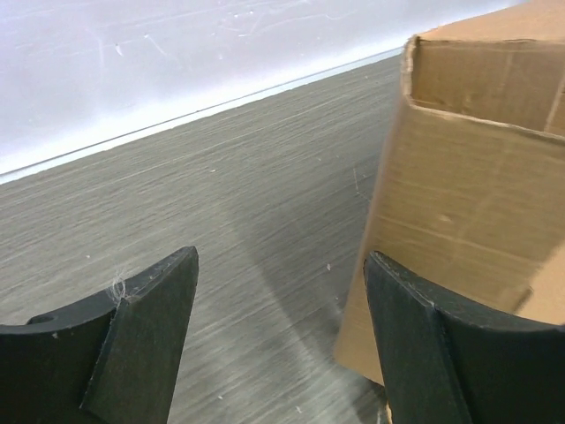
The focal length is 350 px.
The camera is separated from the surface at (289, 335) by 0.27 meters.
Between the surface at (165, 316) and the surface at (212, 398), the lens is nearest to the surface at (165, 316).
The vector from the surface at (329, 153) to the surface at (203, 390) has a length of 0.25 meters.
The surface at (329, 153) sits 0.37 meters from the camera.
